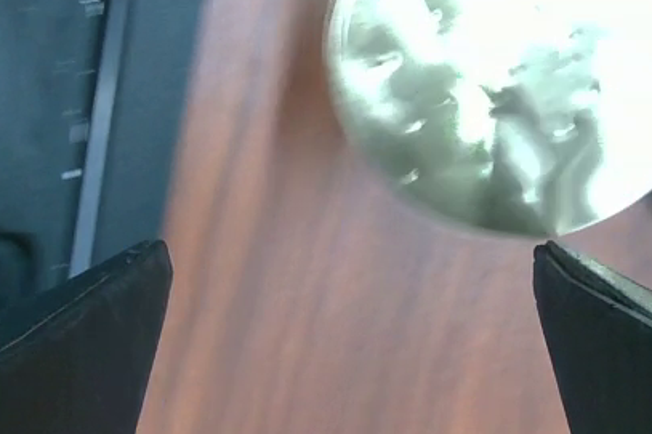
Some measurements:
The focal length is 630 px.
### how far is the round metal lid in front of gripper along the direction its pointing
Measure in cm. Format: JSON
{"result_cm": 2.7}

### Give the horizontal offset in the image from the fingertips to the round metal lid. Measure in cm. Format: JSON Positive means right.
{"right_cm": 3.8}

